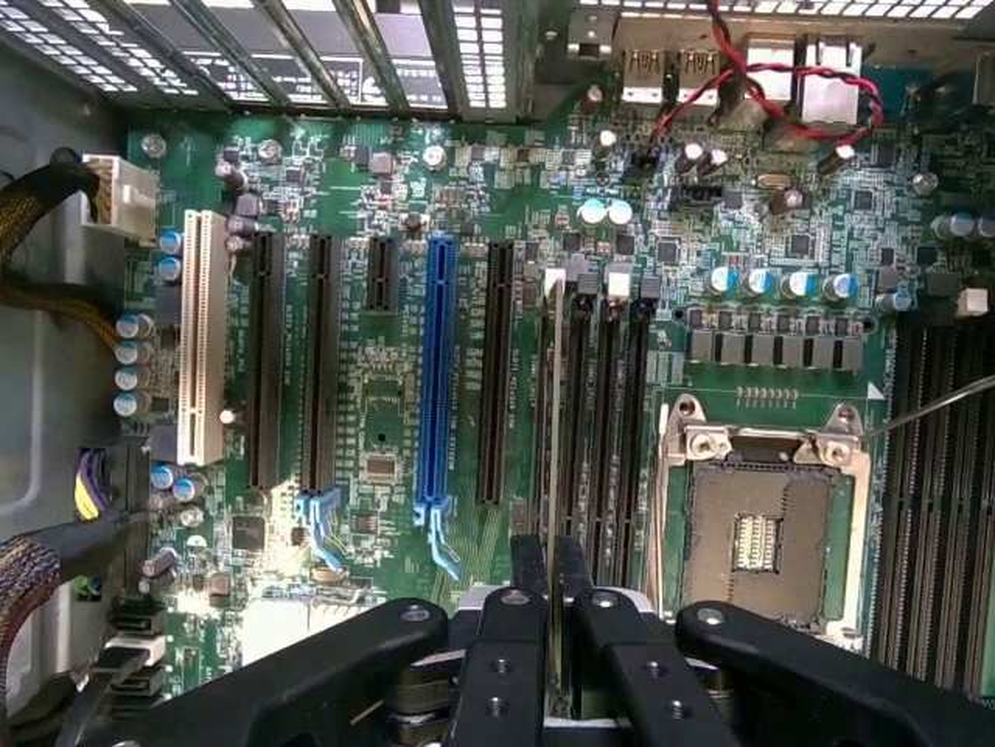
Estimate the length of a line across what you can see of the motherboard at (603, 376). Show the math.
True span ≈ 27.0 cm
Endpoints: (115, 405), (893, 359)
Span in the image = sqrt((893 - 115)^2 + (405 - 359)^2) = 779 px
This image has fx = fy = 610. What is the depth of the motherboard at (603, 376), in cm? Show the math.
Distance from the camera = focal length * true span / span in the image = 610 * 27.0 / 779 = 21.1 cm
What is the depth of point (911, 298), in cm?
21.1
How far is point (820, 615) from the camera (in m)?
0.215
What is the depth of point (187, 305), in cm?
20.1
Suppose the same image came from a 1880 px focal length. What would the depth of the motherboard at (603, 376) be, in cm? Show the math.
Distance from the camera = focal length * true span / span in the image = 1880 * 27.0 / 779 = 65.2 cm
